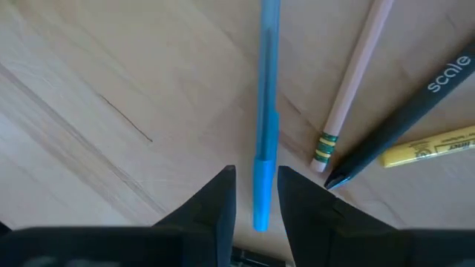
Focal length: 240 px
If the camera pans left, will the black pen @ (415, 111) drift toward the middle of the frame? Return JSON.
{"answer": "no"}

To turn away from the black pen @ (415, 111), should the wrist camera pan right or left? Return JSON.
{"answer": "left"}

